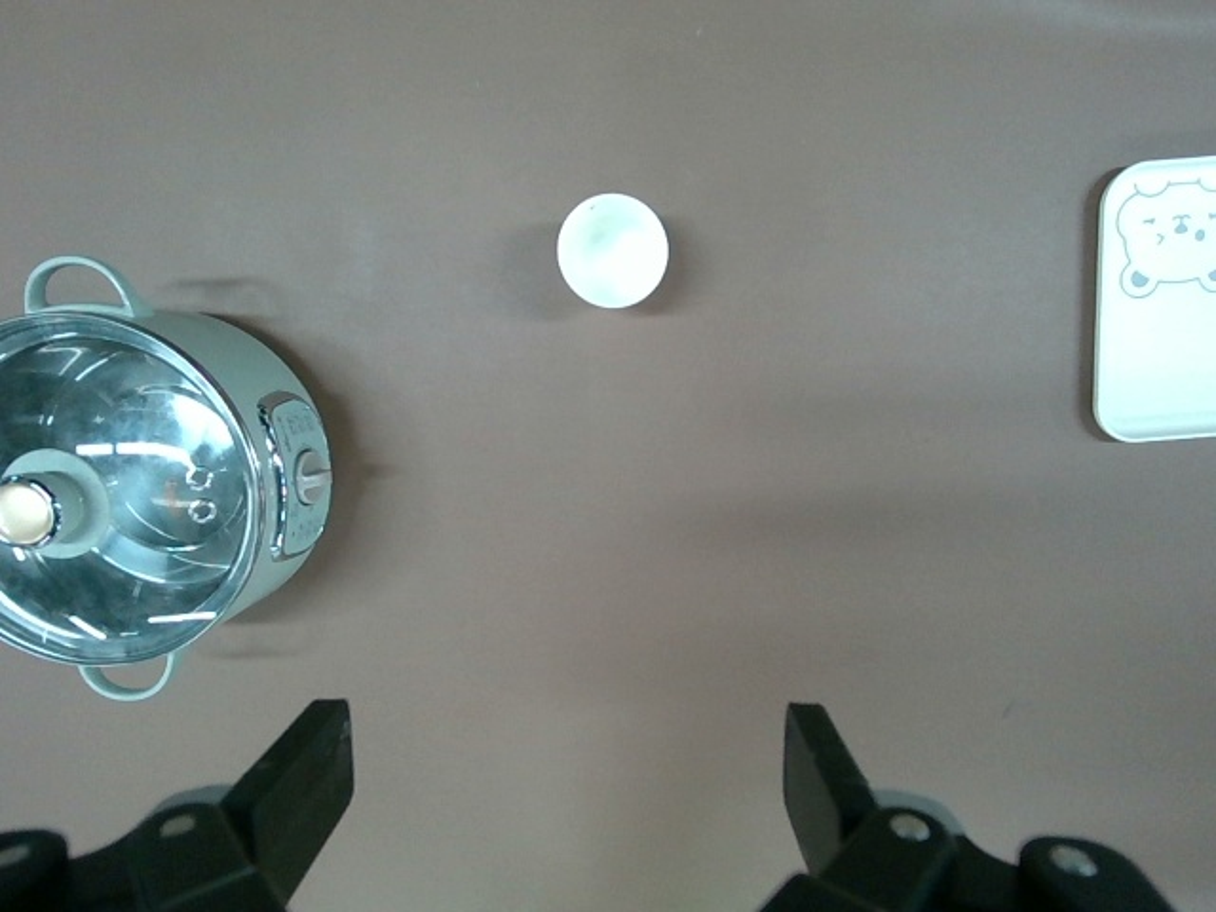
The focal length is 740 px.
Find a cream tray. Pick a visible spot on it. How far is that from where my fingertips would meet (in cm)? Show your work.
Where the fingertips would meet: pixel (567, 742), depth ≈ 16.4 cm
Cream tray: pixel (1152, 361), depth ≈ 60.0 cm
Ahead = object depth - fingertip depth = 60.0 - 16.4 = 43.6 cm
Right of the fingertips ≈ 45.3 cm
Down from the fingertips ≈ -14.6 cm
Distance = √(ahead² + right² + down²) = √(43.6² + 45.3² + (-14.6)²) = 64.5 cm
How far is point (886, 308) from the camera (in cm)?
59.8
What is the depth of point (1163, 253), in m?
0.586
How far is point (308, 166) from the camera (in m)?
0.582
